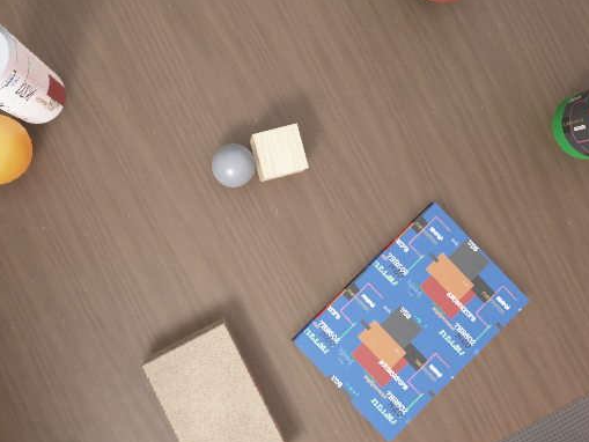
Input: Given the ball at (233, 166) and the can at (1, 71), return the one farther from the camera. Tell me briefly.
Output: Probably the ball.
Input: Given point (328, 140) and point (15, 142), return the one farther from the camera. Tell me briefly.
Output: Probably point (328, 140).
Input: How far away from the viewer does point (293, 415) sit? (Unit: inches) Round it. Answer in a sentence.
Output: I'd say 21 in.
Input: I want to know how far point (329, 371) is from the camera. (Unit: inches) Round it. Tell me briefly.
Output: 20 in.
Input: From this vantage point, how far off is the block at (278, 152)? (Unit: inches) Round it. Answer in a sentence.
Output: It's 19 in away.
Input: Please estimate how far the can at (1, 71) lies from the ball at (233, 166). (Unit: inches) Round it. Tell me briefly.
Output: Straight line: 8 in.
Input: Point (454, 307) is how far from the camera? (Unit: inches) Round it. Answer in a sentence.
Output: I'd say 21 in.
